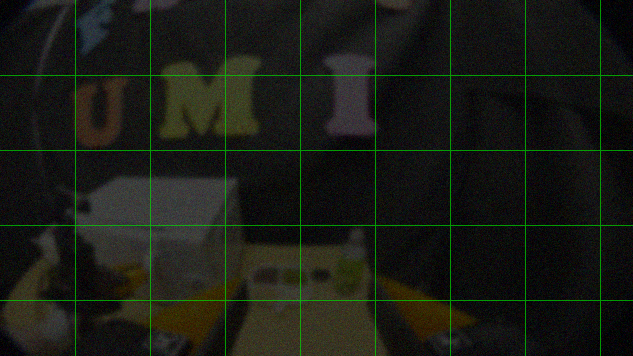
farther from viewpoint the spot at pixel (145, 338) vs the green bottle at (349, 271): The green bottle at (349, 271)
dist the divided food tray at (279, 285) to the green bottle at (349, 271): 19 cm
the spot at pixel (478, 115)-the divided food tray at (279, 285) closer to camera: The divided food tray at (279, 285)
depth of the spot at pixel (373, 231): 84 cm
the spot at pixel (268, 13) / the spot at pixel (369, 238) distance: 98 cm
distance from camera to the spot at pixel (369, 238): 85 cm
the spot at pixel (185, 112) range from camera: 69 cm
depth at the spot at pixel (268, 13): 62 cm
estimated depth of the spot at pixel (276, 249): 70 cm
